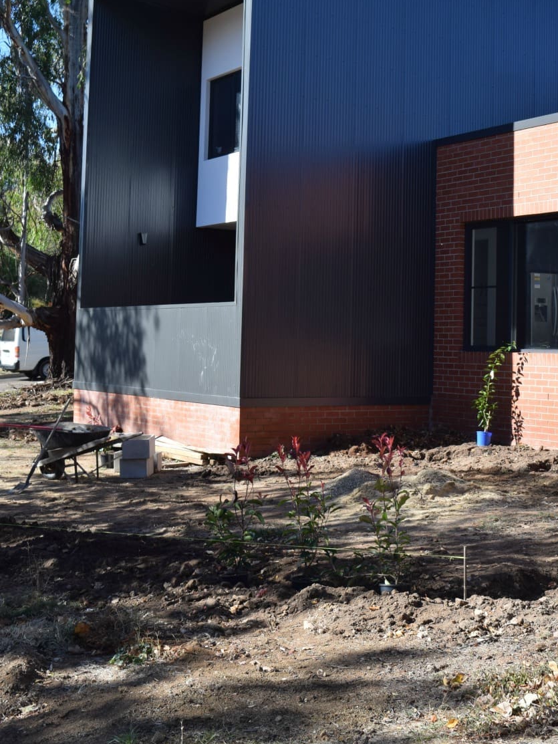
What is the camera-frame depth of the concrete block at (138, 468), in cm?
1185.9
